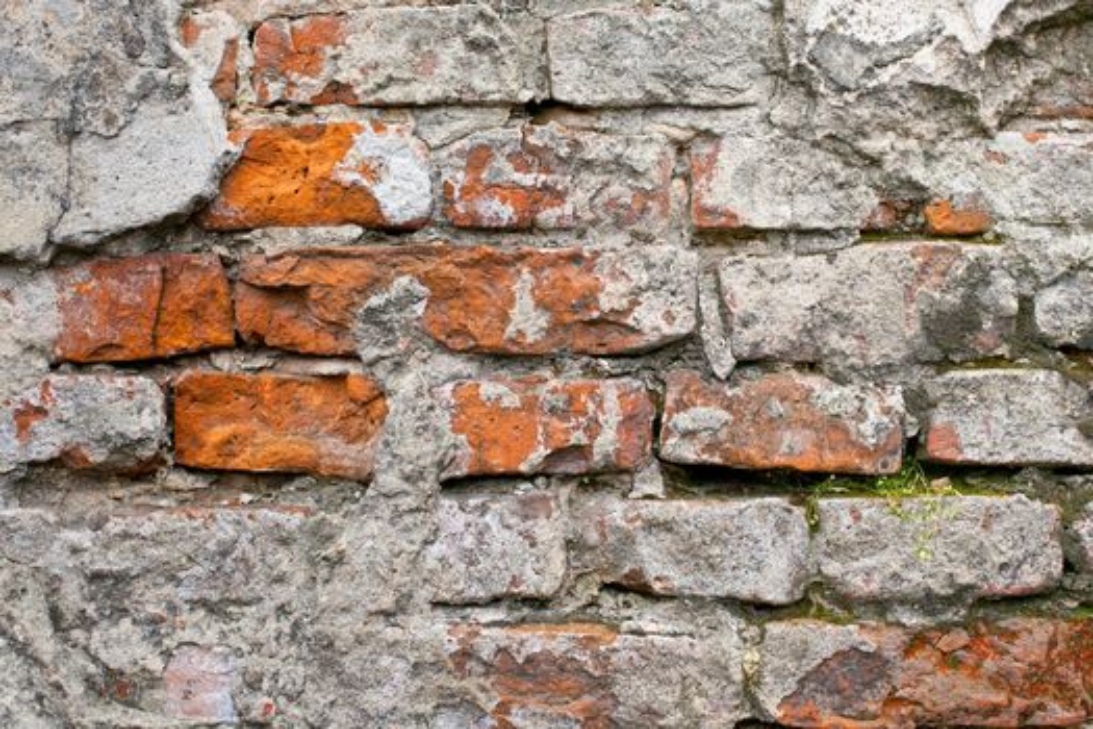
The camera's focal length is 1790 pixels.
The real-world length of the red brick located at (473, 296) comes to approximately 250 millimeters.
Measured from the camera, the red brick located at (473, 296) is 988 millimeters away.
